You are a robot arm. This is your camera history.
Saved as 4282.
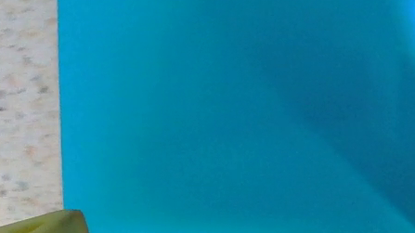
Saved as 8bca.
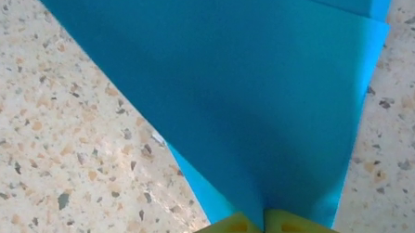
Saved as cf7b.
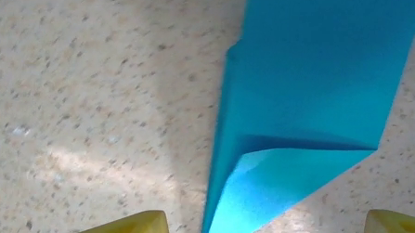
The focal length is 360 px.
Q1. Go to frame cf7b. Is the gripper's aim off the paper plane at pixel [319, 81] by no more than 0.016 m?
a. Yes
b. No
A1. b.

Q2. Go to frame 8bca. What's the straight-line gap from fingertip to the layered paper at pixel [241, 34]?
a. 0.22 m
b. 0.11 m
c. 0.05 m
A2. c.

